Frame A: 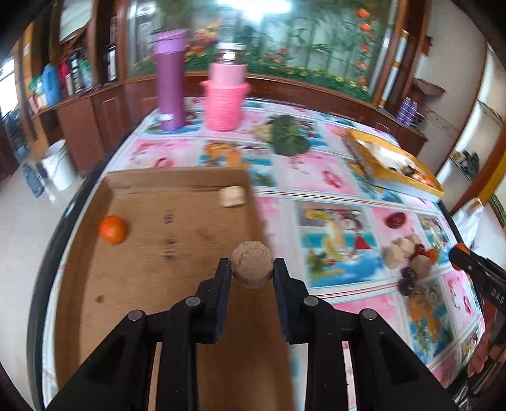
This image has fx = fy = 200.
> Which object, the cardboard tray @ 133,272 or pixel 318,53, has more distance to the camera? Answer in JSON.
{"estimate": "pixel 318,53"}
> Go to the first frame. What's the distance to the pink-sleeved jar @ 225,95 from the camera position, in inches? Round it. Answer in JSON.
{"estimate_in": 12}
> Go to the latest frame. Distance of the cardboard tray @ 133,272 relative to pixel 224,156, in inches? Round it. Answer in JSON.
{"estimate_in": 9}
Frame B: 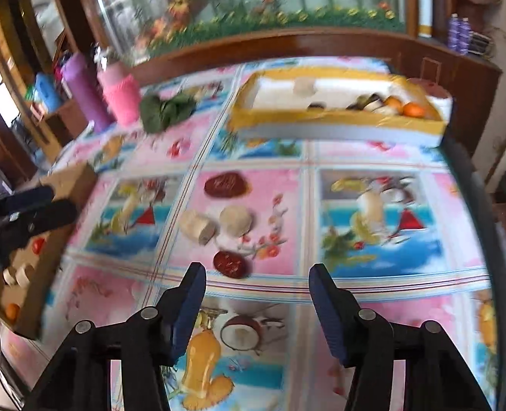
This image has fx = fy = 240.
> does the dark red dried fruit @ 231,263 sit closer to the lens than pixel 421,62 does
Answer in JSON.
{"estimate": true}
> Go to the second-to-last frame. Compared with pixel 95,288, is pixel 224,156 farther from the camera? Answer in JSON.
{"estimate": true}
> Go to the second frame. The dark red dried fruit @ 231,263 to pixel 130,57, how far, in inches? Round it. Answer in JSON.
{"estimate_in": 63}
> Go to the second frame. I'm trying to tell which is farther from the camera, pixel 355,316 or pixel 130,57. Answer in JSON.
{"estimate": "pixel 130,57"}
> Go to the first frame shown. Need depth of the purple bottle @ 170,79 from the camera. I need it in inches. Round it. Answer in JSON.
{"estimate_in": 11}
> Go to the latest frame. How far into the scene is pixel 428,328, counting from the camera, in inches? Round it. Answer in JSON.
{"estimate_in": 2}
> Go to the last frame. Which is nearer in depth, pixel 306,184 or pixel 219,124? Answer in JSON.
{"estimate": "pixel 306,184"}
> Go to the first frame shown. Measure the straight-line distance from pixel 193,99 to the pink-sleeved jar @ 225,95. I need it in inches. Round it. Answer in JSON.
{"estimate_in": 9}
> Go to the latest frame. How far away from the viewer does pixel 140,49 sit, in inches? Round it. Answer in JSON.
{"estimate_in": 44}
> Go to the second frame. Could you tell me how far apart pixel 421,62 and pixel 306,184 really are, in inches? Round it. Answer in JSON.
{"estimate_in": 50}
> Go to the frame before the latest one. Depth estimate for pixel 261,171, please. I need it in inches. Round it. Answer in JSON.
{"estimate_in": 12}
